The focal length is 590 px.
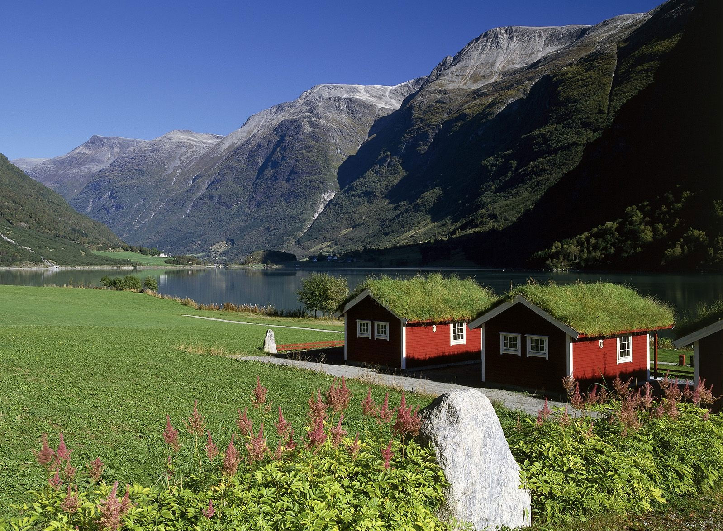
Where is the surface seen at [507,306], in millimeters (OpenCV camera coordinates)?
(5473, 1536, 22234)

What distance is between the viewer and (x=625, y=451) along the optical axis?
8.62 meters

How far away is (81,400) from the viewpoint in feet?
42.2

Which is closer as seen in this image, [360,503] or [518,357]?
[360,503]

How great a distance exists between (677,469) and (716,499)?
0.71 meters

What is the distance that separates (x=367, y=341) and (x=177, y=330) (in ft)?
40.9

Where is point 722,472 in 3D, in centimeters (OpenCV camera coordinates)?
(555, 318, 912)

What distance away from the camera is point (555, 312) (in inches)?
816

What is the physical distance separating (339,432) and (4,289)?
6080 centimetres

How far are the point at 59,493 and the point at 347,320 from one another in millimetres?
24051

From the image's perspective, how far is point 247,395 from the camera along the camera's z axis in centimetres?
1538

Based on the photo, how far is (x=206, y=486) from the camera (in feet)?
20.5

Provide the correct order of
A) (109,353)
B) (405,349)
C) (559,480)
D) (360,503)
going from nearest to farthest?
1. (360,503)
2. (559,480)
3. (109,353)
4. (405,349)

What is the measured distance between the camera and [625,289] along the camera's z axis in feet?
79.8

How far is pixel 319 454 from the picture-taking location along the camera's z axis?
21.9 feet

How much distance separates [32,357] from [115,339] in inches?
316

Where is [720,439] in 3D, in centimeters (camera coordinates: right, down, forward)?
(578, 281, 955)

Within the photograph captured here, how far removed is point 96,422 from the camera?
11.3 m

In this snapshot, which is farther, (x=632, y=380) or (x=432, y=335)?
(x=432, y=335)

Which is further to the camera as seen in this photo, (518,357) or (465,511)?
(518,357)

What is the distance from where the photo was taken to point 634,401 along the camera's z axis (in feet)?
31.5

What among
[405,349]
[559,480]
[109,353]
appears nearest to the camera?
[559,480]

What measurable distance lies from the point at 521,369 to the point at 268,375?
31.1 ft
